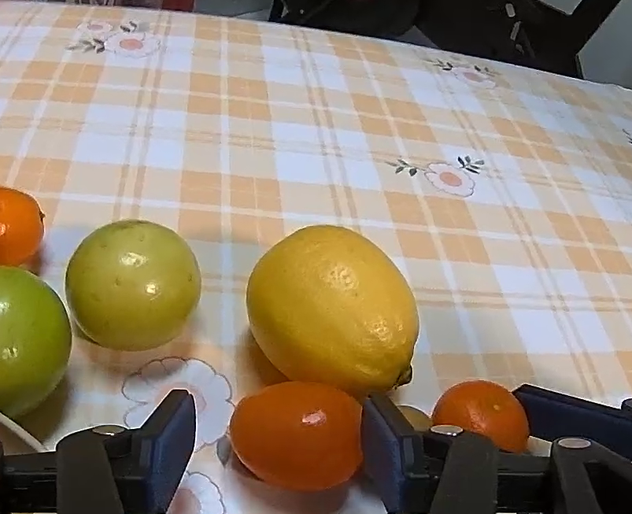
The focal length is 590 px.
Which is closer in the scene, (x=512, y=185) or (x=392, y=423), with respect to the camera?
(x=392, y=423)

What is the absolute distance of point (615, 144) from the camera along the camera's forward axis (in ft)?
1.436

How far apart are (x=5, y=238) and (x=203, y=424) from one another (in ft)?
0.328

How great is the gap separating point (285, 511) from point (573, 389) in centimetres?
14.2

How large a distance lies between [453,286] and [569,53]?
0.986 m

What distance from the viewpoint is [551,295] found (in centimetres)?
28.2

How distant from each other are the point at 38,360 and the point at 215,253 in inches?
4.04

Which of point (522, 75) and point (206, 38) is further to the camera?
point (522, 75)

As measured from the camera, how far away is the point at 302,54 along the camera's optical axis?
1.337 feet

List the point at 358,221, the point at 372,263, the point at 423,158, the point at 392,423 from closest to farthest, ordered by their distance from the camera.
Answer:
the point at 392,423, the point at 372,263, the point at 358,221, the point at 423,158

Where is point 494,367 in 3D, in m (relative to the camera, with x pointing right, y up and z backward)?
(0.077, -0.047, -0.241)

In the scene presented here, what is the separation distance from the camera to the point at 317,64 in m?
0.400

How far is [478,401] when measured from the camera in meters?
0.192

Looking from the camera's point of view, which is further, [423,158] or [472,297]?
[423,158]

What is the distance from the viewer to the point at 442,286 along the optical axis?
26.8cm

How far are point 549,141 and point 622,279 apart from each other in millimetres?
135

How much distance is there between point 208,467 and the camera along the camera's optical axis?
18.2 centimetres

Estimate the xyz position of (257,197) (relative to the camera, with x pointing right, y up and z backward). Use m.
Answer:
(-0.028, 0.028, -0.282)

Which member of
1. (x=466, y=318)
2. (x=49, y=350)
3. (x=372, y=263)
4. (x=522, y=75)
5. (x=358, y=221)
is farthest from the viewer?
(x=522, y=75)

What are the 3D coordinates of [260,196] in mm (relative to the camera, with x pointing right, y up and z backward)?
(-26, 29, -282)

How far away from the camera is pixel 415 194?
0.314 m

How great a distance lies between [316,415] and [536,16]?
3.179 feet

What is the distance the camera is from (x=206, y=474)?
17.9 cm
